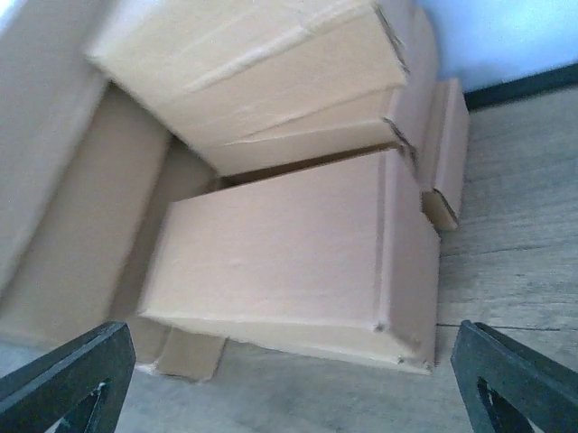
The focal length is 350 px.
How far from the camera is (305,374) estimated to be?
271 mm

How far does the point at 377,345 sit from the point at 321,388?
101 millimetres

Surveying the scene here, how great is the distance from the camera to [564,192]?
0.732ft

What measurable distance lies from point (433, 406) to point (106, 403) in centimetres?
19.9

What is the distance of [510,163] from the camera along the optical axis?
0.25m

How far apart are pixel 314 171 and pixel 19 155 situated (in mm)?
170

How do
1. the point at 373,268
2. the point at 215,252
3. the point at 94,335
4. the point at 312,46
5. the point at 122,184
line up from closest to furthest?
the point at 94,335 < the point at 373,268 < the point at 312,46 < the point at 215,252 < the point at 122,184

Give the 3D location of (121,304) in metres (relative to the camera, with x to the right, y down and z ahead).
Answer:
(-0.118, 0.063, 0.249)

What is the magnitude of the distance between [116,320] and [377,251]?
190mm

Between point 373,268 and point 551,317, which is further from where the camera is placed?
point 551,317

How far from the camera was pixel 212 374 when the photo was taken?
0.31 metres

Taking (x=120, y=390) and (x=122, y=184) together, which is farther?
(x=122, y=184)

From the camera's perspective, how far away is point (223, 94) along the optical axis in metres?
0.23

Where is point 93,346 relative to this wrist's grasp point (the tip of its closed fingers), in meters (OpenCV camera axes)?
(-0.047, -0.004, -0.013)

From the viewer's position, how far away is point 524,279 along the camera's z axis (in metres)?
0.22

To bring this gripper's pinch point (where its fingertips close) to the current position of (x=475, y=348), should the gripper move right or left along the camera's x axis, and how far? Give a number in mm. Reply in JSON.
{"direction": "right", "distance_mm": 47}

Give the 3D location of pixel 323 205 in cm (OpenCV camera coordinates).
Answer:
(2.0, -0.6, 19.4)

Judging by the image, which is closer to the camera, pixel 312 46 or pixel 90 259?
pixel 312 46

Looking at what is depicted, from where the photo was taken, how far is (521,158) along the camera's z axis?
247 millimetres

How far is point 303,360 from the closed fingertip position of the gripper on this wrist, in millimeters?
199

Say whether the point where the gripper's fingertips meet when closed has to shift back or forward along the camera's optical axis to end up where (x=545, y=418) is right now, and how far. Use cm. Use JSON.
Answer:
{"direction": "back", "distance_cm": 2.7}

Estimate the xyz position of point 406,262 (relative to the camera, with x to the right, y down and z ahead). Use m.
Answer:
(0.060, 0.023, 0.178)

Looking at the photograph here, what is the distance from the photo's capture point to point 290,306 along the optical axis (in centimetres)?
17.8

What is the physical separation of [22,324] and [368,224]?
19.8 cm

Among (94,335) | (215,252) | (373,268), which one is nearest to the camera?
(94,335)

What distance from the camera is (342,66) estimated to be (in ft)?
0.63
